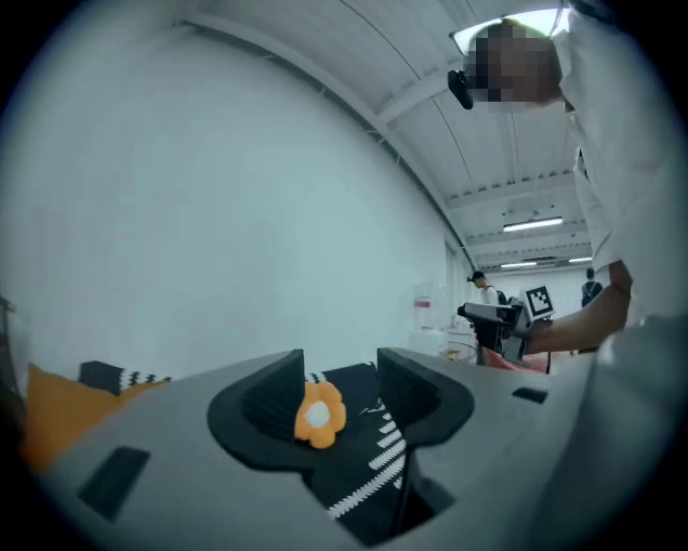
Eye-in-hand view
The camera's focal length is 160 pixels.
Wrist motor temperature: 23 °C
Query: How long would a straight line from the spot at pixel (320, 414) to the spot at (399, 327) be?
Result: It's about 97.9cm.
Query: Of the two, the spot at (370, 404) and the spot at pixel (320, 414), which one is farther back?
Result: The spot at (370, 404) is the more distant one.
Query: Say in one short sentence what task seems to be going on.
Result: Someone seems to be using a gripper to handle soft, patterned items.
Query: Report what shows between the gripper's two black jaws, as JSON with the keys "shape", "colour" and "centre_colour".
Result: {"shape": "flower", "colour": "orange", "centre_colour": "white"}
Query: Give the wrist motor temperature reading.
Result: 23 °C
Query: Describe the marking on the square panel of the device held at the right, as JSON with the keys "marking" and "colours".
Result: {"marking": "square blocky marker", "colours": ["black", "white"]}
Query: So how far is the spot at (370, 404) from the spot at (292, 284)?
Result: Looks like 82.2cm.
